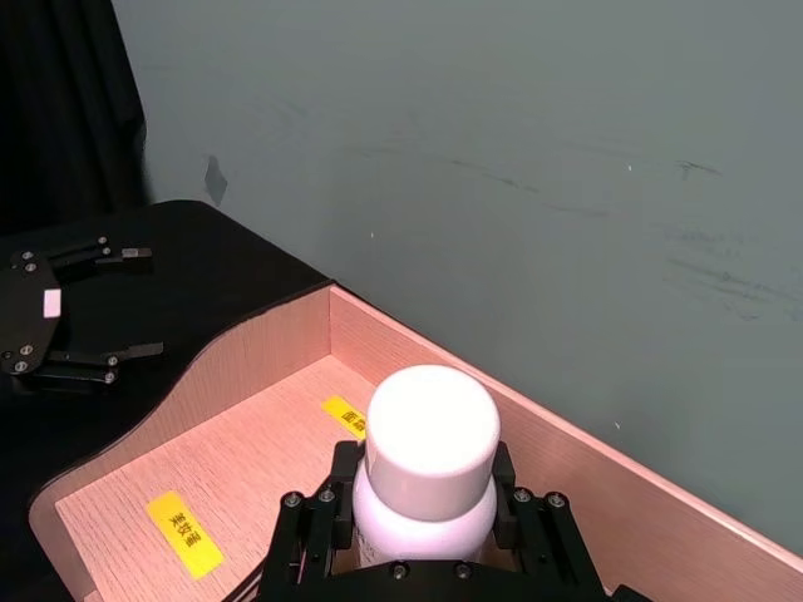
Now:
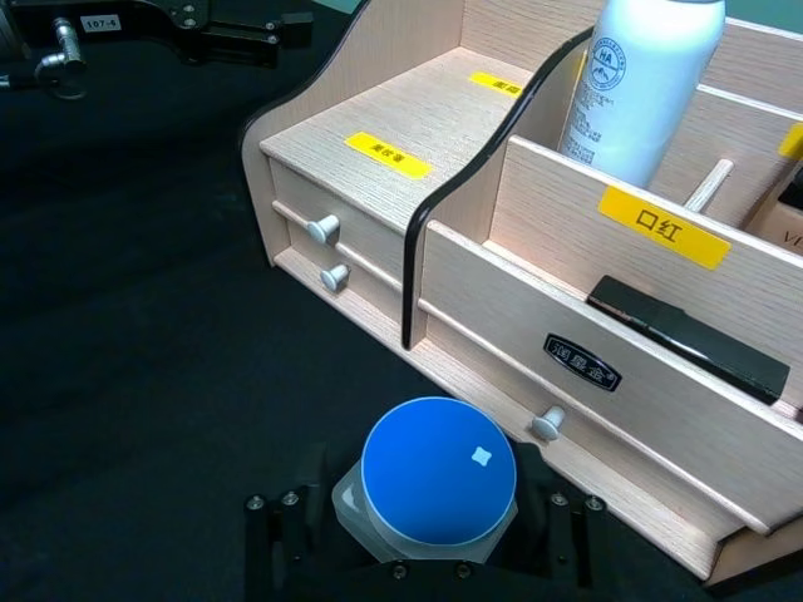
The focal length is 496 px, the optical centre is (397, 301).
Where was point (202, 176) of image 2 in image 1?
[65, 458]
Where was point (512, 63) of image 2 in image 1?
[372, 382]
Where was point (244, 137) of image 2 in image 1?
[32, 503]
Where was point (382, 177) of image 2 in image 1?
[159, 573]
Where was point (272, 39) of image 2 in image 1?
[110, 377]
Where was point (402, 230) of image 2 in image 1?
out of view
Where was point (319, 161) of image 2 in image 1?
[104, 539]
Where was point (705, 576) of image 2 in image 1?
out of view
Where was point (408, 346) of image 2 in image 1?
out of view
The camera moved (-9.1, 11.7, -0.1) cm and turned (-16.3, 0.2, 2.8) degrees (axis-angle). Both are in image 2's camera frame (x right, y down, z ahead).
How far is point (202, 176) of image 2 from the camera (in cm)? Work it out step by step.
Match in image 1: (65, 458)
Lens distortion: small
With the camera's turn undone = (65, 458) rotated by (16.3, -0.2, -2.8) degrees = (84, 327)
Disparity in y = 327 - 176 = 151 px
Pixels from centre = 327 - 301 = 26 px
Depth = (focal length × move down - pixels from centre × move ahead) / disparity = (496 × 11.7 - 26 × (-0.1)) / 151 = (5803.2 - (-2.6)) / 151 = 5805.8 / 151 = 38.4 cm
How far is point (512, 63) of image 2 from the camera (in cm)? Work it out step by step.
Match in image 1: (372, 382)
Lens distortion: small
With the camera's turn undone = (372, 382) rotated by (16.3, -0.2, -2.8) degrees = (371, 241)
Disparity in y = 241 - 63 = 178 px
Pixels from centre = 241 - 301 = -60 px
Depth = (focal length × move down - pixels from centre × move ahead) / disparity = (496 × 11.7 - (-60) × (-0.1)) / 178 = (5803.2 - 6) / 178 = 5797.2 / 178 = 32.6 cm
